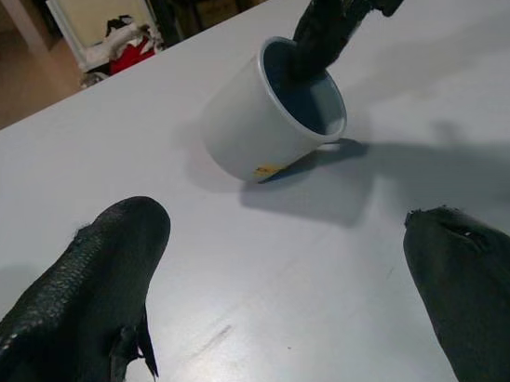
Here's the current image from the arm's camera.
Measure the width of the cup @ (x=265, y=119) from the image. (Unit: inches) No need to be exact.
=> approximately 4in
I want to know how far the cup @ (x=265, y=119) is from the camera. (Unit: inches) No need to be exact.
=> approximately 9in
